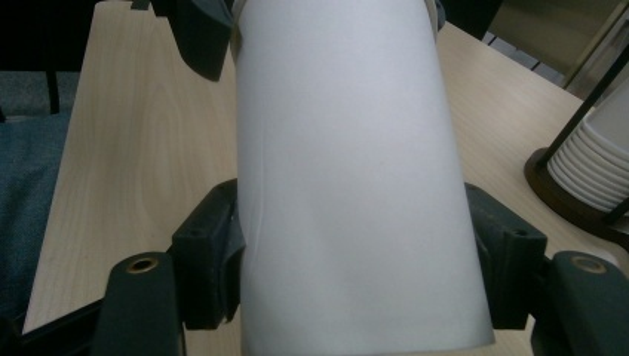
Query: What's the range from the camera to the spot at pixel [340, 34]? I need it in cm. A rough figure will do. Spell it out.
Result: Seven centimetres.
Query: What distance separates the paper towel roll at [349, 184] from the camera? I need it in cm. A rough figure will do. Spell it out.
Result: Six centimetres.
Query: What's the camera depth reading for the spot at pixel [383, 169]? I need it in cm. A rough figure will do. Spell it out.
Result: Seven centimetres.
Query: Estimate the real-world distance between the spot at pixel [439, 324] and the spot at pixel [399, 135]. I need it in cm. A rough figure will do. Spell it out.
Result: Four centimetres.
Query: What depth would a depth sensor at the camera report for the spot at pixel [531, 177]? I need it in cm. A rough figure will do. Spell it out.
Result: Twenty-eight centimetres.
